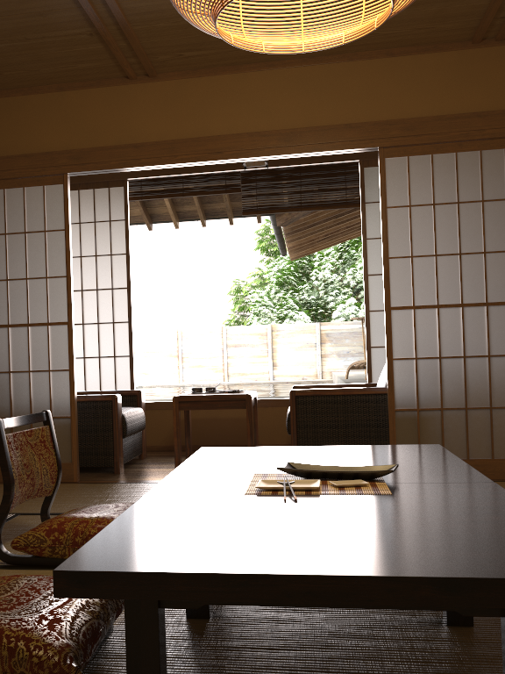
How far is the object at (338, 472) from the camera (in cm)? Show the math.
Endpoints: (279, 470), (392, 471)
Actual span ≈ 35.1 cm
Span in pixels = √((392 − 279)² + (471 − 470)²) = 113 px
Focal length ≈ 780 px
Depth = focal length × actual span ÷ span in pixels = 780 × 35.1 ÷ 113 = 242.3 cm
